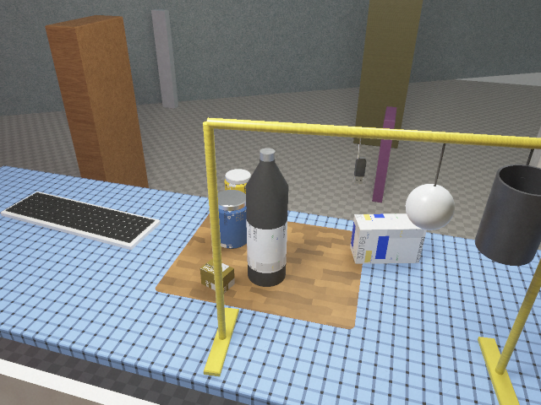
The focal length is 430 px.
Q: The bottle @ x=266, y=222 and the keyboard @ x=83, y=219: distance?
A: Just about 0.575 m.
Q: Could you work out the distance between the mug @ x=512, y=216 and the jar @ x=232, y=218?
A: Around 0.634 m, point to point.
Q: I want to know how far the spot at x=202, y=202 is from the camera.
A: It's roughly 1.289 m from the lens.
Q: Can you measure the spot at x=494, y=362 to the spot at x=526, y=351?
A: 0.088 m or so.
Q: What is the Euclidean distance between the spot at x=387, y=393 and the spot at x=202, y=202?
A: roughly 0.756 m
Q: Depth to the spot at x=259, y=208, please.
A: The camera is 0.867 m from the spot at x=259, y=208.
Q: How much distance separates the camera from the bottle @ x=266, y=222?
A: Looks like 0.880 m.
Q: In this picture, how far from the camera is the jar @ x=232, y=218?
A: It's 1.038 m away.
